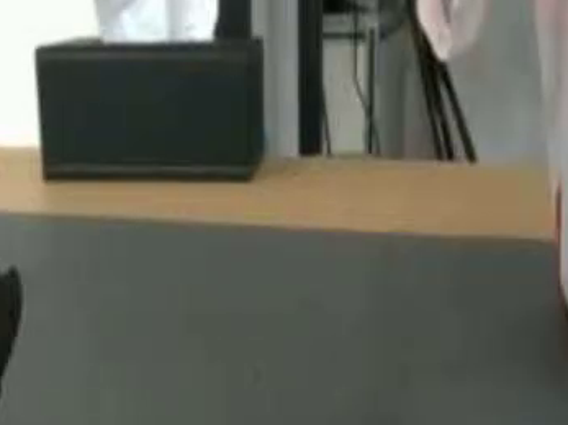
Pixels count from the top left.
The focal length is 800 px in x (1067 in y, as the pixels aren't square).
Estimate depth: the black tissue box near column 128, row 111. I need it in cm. Somewhere near 73.7 centimetres.
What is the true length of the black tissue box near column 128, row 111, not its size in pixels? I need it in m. That's around 0.210 metres.
